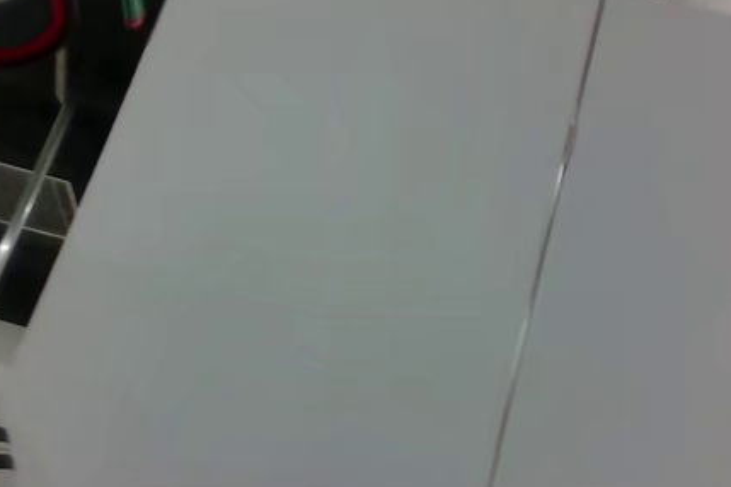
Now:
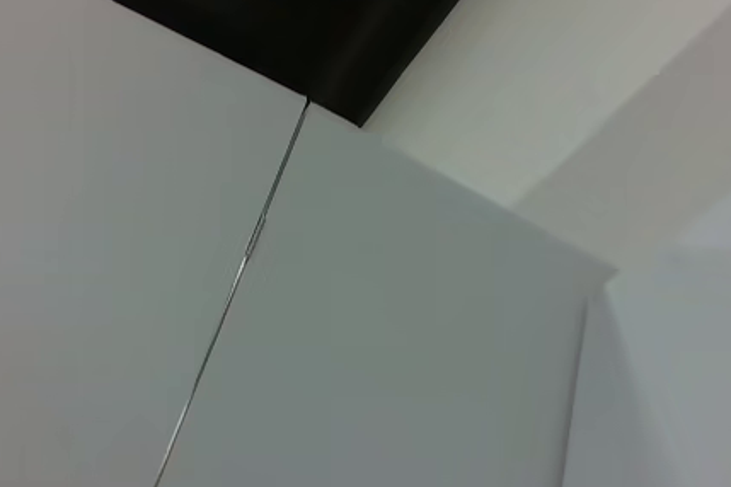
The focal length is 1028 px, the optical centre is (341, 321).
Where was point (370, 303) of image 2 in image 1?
[708, 185]
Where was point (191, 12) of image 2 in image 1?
out of view
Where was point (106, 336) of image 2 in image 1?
[438, 269]
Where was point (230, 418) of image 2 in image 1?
[574, 330]
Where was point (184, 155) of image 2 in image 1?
[484, 71]
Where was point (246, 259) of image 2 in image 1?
[564, 165]
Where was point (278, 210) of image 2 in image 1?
[590, 106]
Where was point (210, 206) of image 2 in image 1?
[518, 118]
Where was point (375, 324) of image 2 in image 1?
[717, 206]
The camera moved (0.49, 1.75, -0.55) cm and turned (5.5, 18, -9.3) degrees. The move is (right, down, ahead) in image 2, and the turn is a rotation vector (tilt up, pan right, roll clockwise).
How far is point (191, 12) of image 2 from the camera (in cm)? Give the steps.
Match in image 1: out of view, so can't triangulate
Depth ≈ 392.1 cm
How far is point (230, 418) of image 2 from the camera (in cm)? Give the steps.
Match in image 1: (574, 330)
Lens distortion: small
Corrected for the turn = (574, 330) rotated by (-5.5, -18, 9.3) degrees = (236, 439)
Disparity in y = 439 - 418 = 21 px
Pixels from centre = 439 - 321 = 118 px
Depth = (focal length · move down - pixels from centre · move ahead) / disparity = (1028 · 1.75 - 118 · (-0.55)) / 21 = (1799 - (-64.9)) / 21 = 1863.9 / 21 = 88.8 cm
